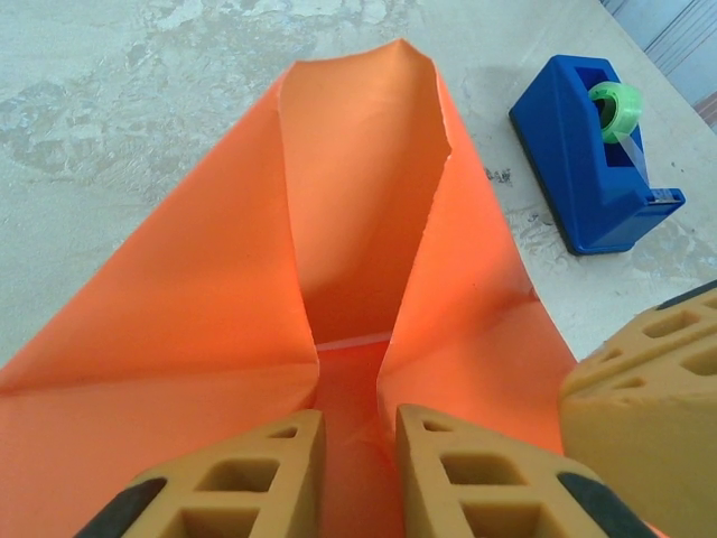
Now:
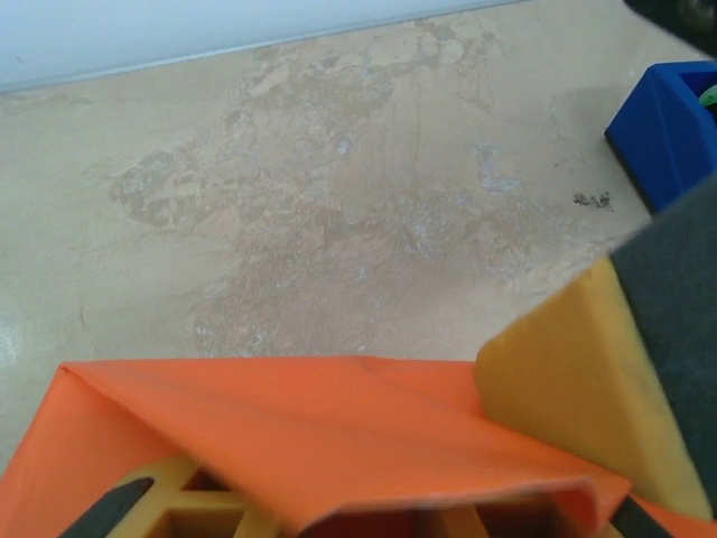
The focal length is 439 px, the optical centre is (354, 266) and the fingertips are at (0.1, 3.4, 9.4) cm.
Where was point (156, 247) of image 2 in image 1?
[49, 196]
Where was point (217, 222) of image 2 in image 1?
[124, 172]
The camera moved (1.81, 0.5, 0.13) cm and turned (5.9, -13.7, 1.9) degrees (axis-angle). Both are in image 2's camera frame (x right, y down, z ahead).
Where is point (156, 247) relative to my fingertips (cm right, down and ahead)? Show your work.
Match in image 1: (49, 196)
Lens distortion: small, but there's too little parallax to triangulate reliably
Depth by eye ~ 29.6 cm
Right of the camera ~ -13.5 cm
Down from the camera ~ -1.3 cm
Offset = (right, down, depth) - fingertips = (-13.5, -1.3, 29.6) - (0.1, 3.4, 9.4) = (-13.6, -4.7, 20.2) cm
Between the fingers? no
